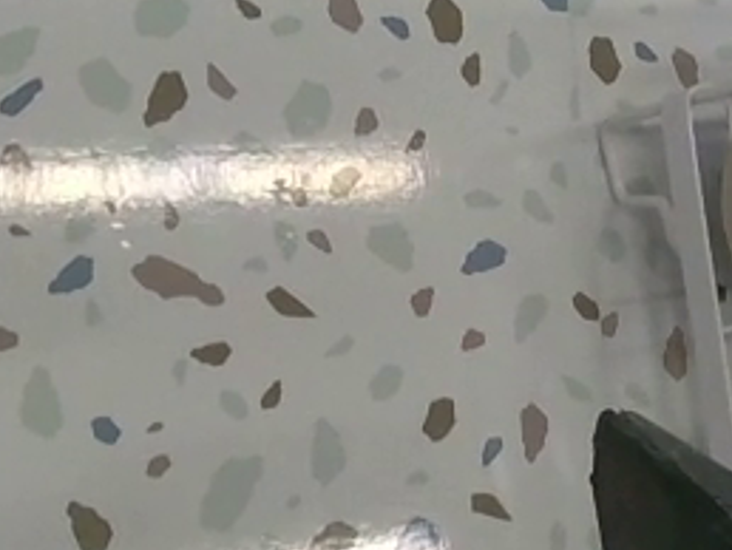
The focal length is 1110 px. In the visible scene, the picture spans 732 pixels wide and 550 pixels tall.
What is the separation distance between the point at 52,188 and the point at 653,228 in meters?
0.23

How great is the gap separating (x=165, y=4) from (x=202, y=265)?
0.285ft

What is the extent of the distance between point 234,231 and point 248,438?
0.225ft

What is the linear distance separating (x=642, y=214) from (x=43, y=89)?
0.23m

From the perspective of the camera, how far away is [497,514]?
40.4 centimetres

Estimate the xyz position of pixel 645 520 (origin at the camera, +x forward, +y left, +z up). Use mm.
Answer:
(125, -31, -27)

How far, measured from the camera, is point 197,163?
0.36m

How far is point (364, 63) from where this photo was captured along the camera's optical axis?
1.284 feet

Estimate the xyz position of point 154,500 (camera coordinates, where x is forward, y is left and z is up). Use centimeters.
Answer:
(35.3, 6.7, -7.2)

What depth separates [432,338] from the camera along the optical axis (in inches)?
15.62

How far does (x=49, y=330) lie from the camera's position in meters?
0.34

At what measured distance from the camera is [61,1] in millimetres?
348

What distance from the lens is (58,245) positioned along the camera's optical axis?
34.4 cm

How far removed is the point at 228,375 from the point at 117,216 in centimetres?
6.3

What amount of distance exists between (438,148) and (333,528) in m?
0.14

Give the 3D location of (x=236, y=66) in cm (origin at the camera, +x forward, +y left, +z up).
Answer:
(37.2, 4.4, 7.0)

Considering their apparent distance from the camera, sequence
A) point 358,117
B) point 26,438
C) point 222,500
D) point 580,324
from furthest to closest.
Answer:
point 580,324 > point 358,117 > point 222,500 > point 26,438

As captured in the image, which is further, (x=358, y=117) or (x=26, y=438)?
(x=358, y=117)

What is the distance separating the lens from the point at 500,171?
0.41 m

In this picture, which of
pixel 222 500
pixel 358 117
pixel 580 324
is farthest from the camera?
pixel 580 324

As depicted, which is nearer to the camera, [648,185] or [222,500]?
[222,500]

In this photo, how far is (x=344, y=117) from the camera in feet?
1.27
